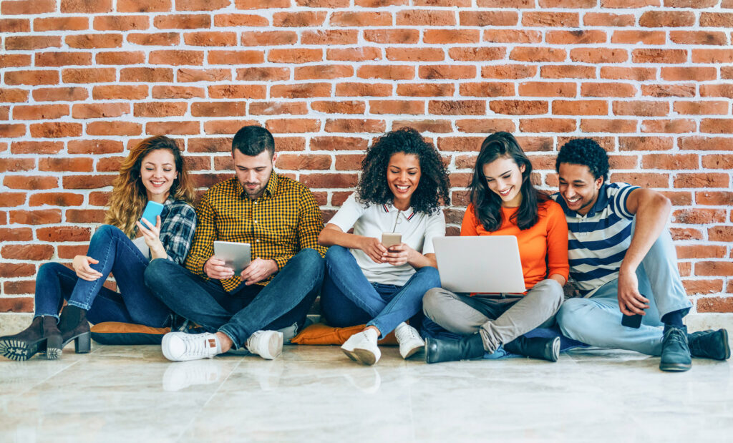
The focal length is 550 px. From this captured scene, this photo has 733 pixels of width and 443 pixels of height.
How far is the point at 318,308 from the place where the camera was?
9.18 ft

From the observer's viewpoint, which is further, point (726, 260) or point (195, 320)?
point (726, 260)

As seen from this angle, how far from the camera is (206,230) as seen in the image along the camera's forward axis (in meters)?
2.55

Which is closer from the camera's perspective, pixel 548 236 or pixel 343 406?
pixel 343 406

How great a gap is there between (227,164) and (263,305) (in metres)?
0.94

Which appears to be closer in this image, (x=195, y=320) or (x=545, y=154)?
(x=195, y=320)

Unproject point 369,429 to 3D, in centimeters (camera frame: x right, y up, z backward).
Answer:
(1, -53, -139)

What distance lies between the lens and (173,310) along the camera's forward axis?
2.24 m

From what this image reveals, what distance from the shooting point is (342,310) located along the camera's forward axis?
238 centimetres

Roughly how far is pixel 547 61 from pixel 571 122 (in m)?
0.32

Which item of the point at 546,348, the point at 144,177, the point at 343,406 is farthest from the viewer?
the point at 144,177

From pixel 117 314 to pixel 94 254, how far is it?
0.35 metres

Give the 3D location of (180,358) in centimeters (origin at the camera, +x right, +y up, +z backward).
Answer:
(-69, -51, -205)

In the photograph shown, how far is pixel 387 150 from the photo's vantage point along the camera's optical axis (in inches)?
100

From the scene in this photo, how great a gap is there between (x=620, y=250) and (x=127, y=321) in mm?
2113

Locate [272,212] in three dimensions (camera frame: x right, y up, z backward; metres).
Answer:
(-0.43, 0.04, -2.52)

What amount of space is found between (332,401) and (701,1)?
2599 millimetres

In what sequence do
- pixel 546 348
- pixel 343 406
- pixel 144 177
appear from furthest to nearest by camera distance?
pixel 144 177
pixel 546 348
pixel 343 406

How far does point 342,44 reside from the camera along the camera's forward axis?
108 inches

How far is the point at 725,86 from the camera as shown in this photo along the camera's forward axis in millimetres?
2711

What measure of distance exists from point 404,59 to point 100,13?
1540 mm

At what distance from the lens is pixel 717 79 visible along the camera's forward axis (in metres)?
2.71

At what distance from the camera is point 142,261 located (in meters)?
2.29
